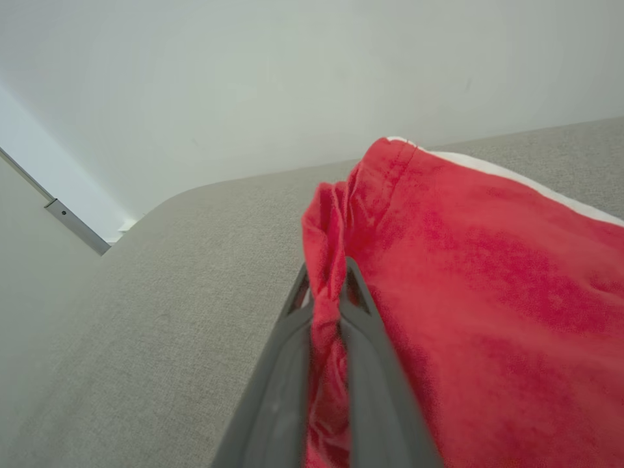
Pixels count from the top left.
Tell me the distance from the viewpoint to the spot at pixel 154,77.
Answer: ~68.2 centimetres.
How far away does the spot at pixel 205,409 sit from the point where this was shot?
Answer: ~21.2 centimetres.
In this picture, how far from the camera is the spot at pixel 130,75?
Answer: ~70.6 centimetres.
